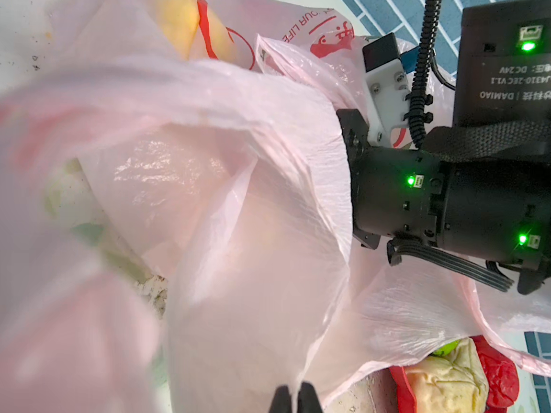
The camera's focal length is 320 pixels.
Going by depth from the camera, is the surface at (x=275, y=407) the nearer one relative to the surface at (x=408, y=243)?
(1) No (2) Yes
2

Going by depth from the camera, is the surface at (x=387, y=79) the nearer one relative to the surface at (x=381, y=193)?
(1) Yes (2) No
2

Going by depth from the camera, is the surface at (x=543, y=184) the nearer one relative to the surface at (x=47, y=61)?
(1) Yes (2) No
1

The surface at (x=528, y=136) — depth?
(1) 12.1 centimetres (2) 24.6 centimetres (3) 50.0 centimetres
1

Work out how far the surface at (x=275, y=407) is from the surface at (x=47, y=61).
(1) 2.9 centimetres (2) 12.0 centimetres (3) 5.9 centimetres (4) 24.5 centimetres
4

